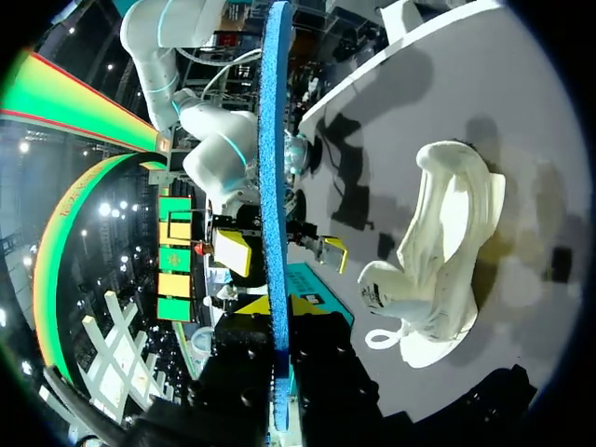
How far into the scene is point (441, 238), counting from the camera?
About 0.6 ft

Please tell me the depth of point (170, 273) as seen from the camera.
About 19.5 ft

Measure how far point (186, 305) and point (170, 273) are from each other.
About 4.5 ft

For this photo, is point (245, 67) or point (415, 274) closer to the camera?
Point (415, 274)

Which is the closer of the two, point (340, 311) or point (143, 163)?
Point (340, 311)

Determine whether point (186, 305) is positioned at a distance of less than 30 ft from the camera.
Yes

